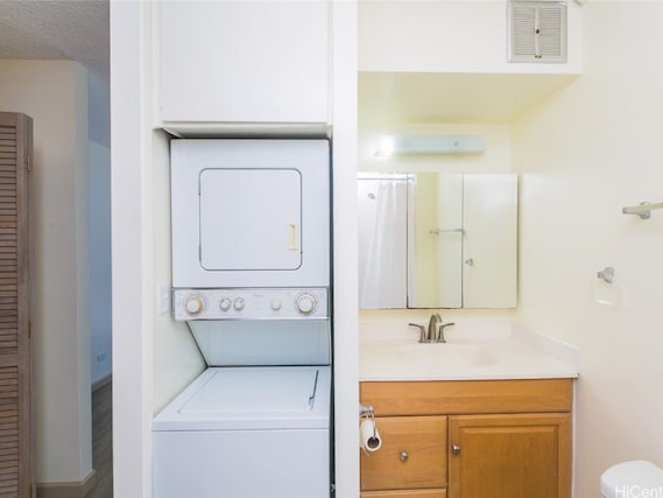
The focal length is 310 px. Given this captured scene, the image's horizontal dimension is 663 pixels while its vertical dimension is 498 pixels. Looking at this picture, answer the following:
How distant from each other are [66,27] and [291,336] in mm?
2239

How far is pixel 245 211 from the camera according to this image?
4.47 feet

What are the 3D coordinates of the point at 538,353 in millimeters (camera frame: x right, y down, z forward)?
(1249, 631, 1830)

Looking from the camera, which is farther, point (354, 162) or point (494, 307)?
point (494, 307)

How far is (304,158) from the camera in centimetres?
137

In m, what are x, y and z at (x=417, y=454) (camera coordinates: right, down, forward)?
(0.44, 1.04, 1.56)

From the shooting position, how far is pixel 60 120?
2.23 m

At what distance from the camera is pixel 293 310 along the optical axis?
137cm

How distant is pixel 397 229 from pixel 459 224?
0.44m

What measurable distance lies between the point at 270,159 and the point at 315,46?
483mm

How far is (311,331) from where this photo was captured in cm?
158

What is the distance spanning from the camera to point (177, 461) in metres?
1.22

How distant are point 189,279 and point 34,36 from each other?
1967 millimetres

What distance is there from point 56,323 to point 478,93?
318 cm

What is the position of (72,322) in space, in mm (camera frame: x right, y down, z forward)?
(-1835, 522, 2232)

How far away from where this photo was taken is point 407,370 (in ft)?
5.28

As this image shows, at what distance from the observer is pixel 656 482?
1035 millimetres

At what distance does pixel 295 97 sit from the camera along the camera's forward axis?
4.11ft

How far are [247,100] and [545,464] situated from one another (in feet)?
7.45

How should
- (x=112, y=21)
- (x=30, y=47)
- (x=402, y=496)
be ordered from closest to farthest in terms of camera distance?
(x=112, y=21) < (x=402, y=496) < (x=30, y=47)

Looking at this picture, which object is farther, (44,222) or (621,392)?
(44,222)

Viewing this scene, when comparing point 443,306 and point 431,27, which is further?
point 443,306

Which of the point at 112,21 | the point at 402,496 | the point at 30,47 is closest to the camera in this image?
the point at 112,21
